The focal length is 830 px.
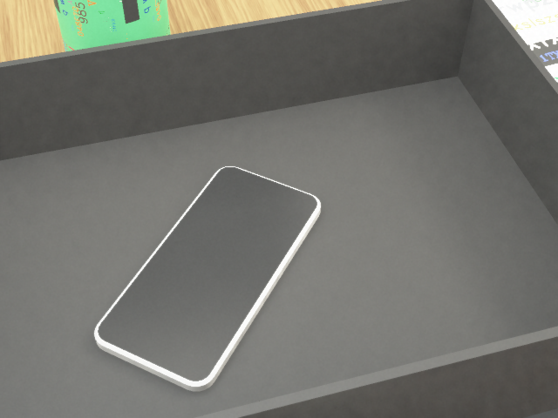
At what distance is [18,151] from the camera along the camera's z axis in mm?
532

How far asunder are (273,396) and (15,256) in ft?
0.576

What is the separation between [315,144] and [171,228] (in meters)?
0.114

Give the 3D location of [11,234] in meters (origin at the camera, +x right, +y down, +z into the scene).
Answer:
(-0.159, 0.015, 0.491)

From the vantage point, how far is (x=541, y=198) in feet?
1.675

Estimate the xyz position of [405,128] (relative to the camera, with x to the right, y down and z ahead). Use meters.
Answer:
(0.085, -0.054, 0.555)

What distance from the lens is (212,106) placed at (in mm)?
549

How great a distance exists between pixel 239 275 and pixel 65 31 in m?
0.195

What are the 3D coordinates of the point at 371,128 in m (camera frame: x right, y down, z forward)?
(0.062, -0.054, 0.555)

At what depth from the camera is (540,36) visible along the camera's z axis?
1.867 ft

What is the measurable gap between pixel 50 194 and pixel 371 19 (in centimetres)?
23.2

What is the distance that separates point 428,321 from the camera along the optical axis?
45.1 centimetres

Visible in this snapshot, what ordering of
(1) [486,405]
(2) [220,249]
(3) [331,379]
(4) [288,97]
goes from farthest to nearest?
(4) [288,97]
(2) [220,249]
(3) [331,379]
(1) [486,405]

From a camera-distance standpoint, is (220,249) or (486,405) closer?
(486,405)

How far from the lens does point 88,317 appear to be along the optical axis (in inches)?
17.80

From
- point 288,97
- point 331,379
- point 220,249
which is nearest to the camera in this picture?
point 331,379

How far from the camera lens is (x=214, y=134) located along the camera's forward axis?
550 millimetres

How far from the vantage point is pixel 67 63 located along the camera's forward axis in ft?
1.618

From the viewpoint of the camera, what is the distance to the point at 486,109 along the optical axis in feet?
1.836

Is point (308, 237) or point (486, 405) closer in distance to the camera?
point (486, 405)

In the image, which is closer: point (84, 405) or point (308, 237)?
point (84, 405)

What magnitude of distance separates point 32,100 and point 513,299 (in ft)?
1.011

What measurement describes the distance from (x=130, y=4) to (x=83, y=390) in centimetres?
22.9
